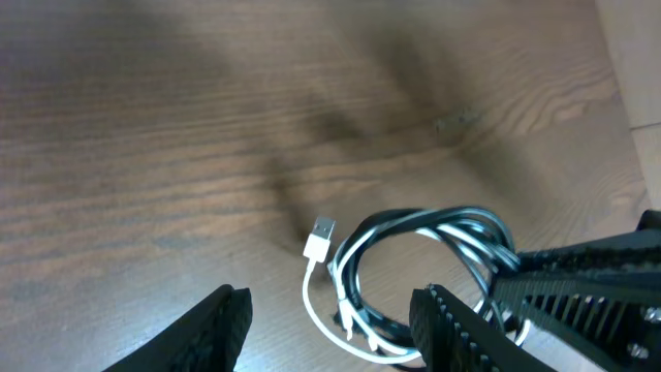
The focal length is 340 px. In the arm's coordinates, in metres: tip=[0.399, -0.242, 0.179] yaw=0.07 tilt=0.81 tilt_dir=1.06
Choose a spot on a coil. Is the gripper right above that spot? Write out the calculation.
Coil: pixel (423, 262)
Spot straight below the gripper: (207, 270)
Error right in the image: about 0.220 m
Error up in the image: about 0.004 m
Image right, in the arm's axes = (cos(yaw), sin(yaw)) = (cos(0.07), sin(0.07)) = (0.998, 0.070)
Image up, in the arm's axes = (-sin(yaw), cos(yaw)) = (-0.070, 0.998)
Move = error right * image right + error up * image up = 0.220 * (0.998, 0.070) + 0.004 * (-0.070, 0.998) = (0.219, 0.019) m
Goal = tip + move = (0.399, -0.242) + (0.219, 0.019) = (0.618, -0.223) m
Length of the move = sqrt(0.219^2 + 0.019^2) = 0.220 m
Lined up (within 0.02 m)? 0.220 >= 0.02, so no
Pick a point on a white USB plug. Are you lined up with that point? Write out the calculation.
White USB plug: pixel (321, 240)
Spot straight below the gripper: (207, 270)
Error right in the image: about 0.070 m
Error up in the image: about 0.023 m
Image right, in the arm's axes = (cos(yaw), sin(yaw)) = (cos(0.07), sin(0.07)) = (0.998, 0.070)
Image up, in the arm's axes = (-sin(yaw), cos(yaw)) = (-0.070, 0.998)
Move = error right * image right + error up * image up = 0.070 * (0.998, 0.070) + 0.023 * (-0.070, 0.998) = (0.068, 0.028) m
Goal = tip + move = (0.399, -0.242) + (0.068, 0.028) = (0.467, -0.214) m
Length of the move = sqrt(0.068^2 + 0.028^2) = 0.074 m
Lined up (within 0.02 m)? 0.074 >= 0.02, so no
